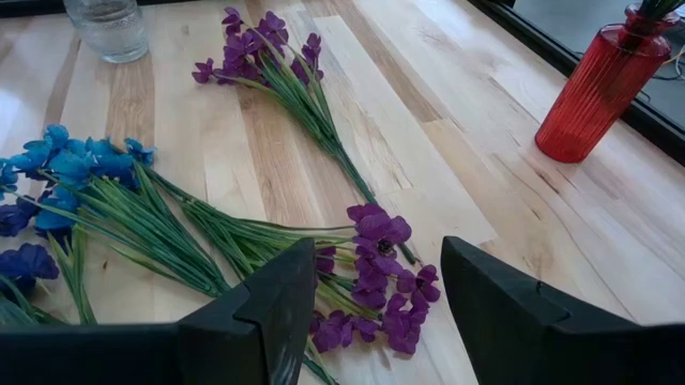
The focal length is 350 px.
Prompt: Would you mind estimating how wide the red vase is in centimeters? Digits only.
Response: 5.1

Prompt: For this image, determine the depth of the red vase. Report lengths in centimeters. Digits only.
Response: 26.1

